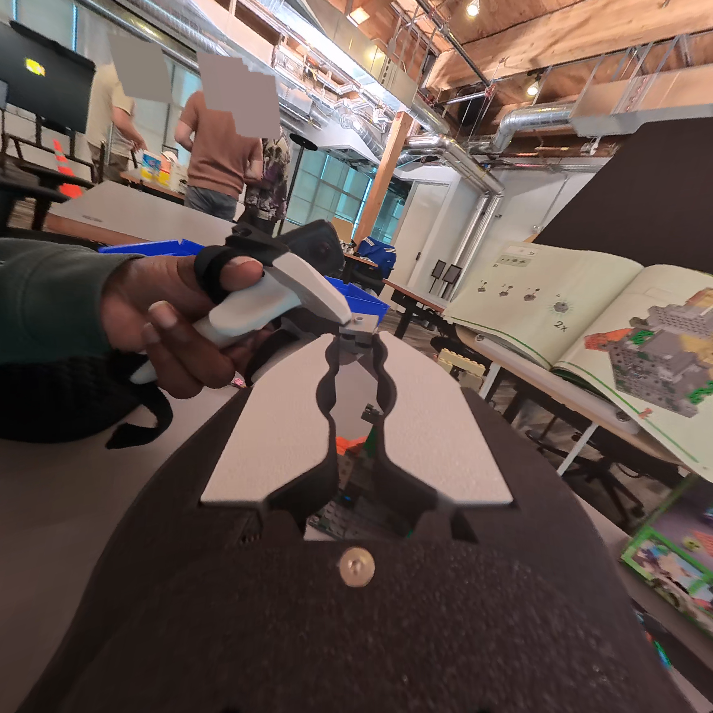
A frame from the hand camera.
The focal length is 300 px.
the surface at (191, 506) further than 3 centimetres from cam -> yes
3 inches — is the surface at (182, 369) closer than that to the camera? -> no
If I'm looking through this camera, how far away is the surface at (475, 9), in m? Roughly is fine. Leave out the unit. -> 2.84
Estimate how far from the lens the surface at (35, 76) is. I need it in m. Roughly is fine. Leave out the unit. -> 3.90
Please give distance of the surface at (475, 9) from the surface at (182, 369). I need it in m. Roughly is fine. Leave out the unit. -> 4.41
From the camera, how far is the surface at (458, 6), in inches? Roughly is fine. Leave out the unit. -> 123
